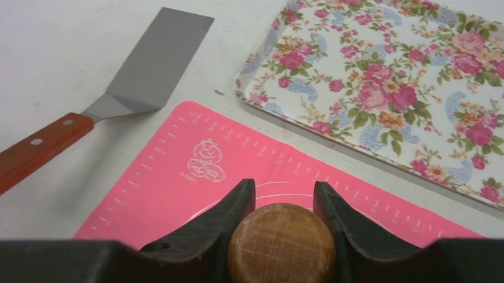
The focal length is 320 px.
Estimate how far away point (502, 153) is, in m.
0.299
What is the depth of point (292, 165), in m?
0.301
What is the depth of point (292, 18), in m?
0.378
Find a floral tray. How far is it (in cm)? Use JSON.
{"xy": [418, 82], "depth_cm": 33.5}
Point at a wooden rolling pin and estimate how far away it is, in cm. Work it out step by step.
Pixel: (282, 250)
Opposite edges: (227, 265), (336, 265)
Size in pixels = 336 − 227 = 109 px
True size ≈ 2.7 cm
Depth = focal length × true size / size in pixels = 320 × 2.7 / 109 = 7.9 cm
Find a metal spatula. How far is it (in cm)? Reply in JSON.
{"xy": [140, 89], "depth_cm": 34.4}
